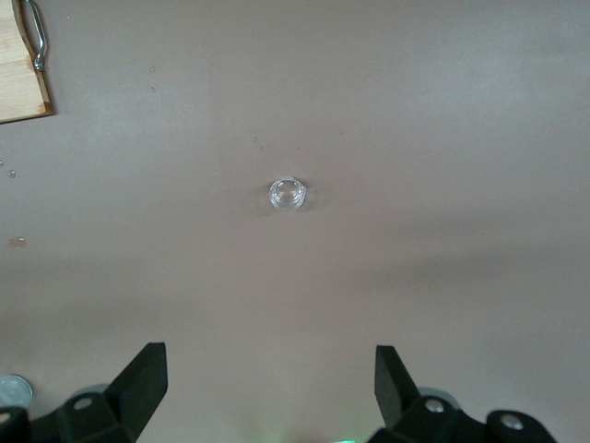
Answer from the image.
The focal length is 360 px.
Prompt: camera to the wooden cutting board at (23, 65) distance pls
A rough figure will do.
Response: about 50 cm

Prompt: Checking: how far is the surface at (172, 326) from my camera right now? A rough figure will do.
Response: about 60 cm

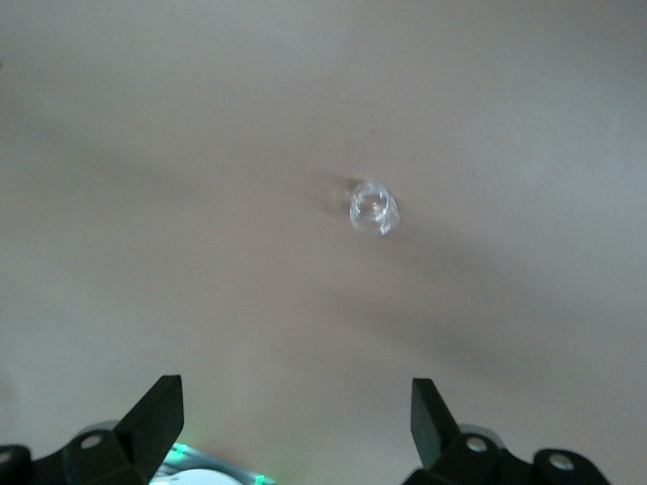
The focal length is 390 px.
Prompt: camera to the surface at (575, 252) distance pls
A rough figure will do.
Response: about 46 cm

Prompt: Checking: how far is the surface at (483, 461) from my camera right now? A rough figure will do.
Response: about 10 cm

